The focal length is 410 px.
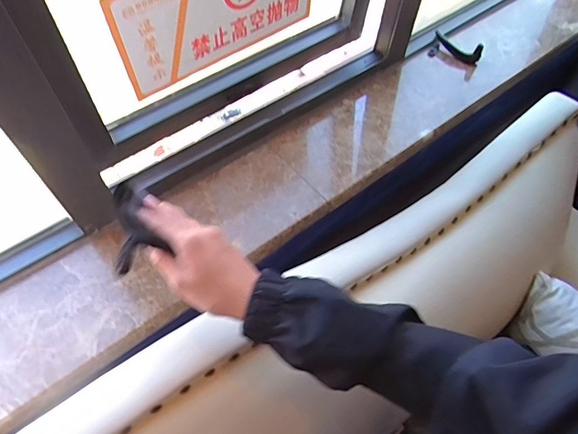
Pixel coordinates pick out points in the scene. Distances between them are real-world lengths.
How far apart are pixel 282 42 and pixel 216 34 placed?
0.492ft

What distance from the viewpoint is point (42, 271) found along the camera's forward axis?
547 millimetres

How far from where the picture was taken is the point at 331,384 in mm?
378

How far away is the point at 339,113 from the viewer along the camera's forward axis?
72.2 centimetres

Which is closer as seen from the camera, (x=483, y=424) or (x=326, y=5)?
(x=483, y=424)

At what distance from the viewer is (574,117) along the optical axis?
732mm

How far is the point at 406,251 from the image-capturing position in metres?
0.634

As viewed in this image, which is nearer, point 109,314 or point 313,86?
point 109,314

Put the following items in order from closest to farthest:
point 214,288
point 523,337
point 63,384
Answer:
point 214,288 → point 63,384 → point 523,337

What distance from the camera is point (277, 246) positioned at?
1.925 feet

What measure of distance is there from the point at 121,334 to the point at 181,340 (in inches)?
3.86

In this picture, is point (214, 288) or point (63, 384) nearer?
point (214, 288)

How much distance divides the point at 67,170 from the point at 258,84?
13.47 inches

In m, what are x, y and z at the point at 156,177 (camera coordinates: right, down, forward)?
(-0.206, -0.062, 0.638)

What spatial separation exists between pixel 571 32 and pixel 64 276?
1072 millimetres

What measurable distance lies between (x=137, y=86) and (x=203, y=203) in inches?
7.40

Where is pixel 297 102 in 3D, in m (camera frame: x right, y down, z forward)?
(0.015, -0.201, 0.724)

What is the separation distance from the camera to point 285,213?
59.9cm

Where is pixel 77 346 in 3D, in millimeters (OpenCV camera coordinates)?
(-251, 153, 490)

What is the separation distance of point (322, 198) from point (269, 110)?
0.692 feet

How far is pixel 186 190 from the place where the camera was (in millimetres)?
625

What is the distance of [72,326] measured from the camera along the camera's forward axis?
0.504 m

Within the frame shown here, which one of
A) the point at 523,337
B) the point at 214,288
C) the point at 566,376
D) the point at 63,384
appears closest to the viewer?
the point at 566,376
